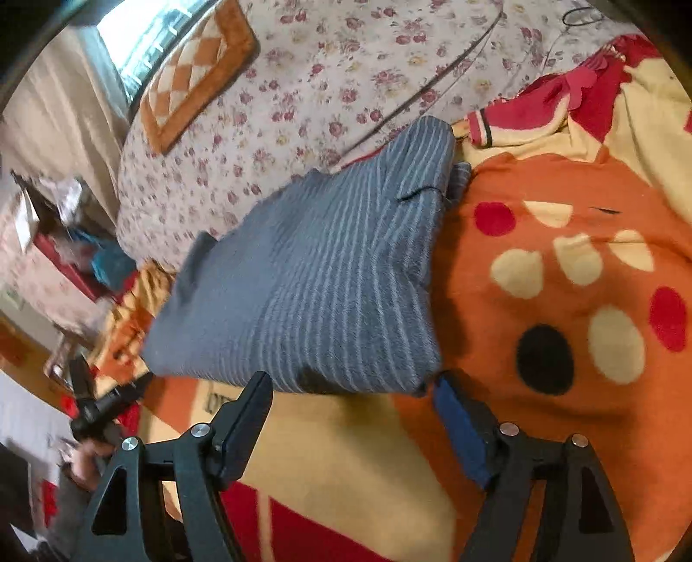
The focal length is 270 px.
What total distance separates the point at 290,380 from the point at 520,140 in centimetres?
29.8

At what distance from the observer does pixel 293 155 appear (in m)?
0.395

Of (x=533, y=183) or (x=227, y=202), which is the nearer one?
(x=533, y=183)

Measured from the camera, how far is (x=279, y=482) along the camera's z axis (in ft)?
0.447

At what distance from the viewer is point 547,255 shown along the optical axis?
4.26 inches

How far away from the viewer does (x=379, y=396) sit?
134mm

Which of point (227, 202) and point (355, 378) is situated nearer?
point (355, 378)

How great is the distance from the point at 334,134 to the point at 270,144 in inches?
4.97

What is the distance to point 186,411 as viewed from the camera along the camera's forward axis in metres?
0.230

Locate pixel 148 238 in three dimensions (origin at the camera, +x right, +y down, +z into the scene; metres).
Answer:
(-0.658, -0.223, 0.677)

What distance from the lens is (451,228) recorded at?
16.2 centimetres

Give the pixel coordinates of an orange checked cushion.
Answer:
[195,69]

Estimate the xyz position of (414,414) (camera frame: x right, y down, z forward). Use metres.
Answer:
(0.032, 0.052, 0.117)

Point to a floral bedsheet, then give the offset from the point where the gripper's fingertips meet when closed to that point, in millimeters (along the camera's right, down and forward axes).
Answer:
[312,82], offset (-63, -417, 205)

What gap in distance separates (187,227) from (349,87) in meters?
0.509

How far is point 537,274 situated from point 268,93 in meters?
0.522

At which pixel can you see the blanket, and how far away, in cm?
[562,268], 10.1 cm

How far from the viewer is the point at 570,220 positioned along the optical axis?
0.356ft

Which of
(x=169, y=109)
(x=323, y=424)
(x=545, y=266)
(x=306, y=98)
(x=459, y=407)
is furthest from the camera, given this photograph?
(x=169, y=109)

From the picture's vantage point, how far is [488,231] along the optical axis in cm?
14.4
